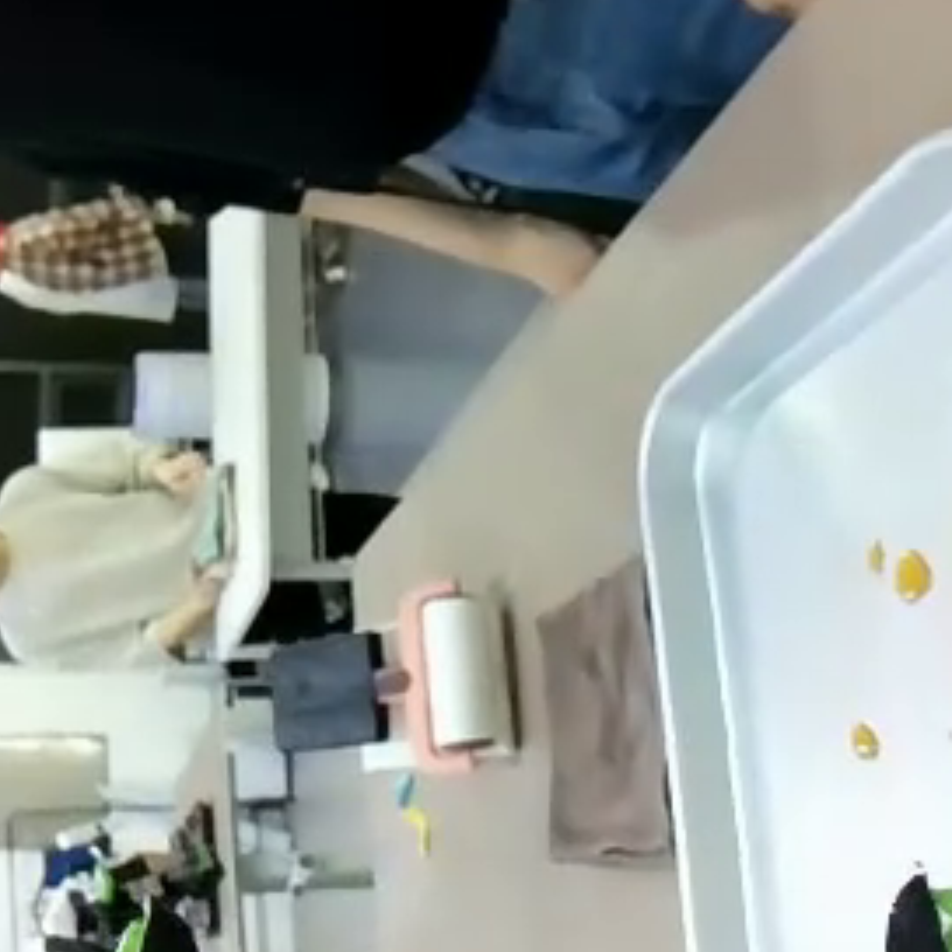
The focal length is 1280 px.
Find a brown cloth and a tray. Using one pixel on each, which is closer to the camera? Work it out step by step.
Brown cloth: pixel (600, 652), depth ≈ 72.9 cm
Tray: pixel (894, 400), depth ≈ 48.3 cm
Comparison: 48.3 < 72.9
Answer: tray
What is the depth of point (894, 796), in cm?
48.1
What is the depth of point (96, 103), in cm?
68.7
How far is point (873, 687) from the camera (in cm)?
49.7
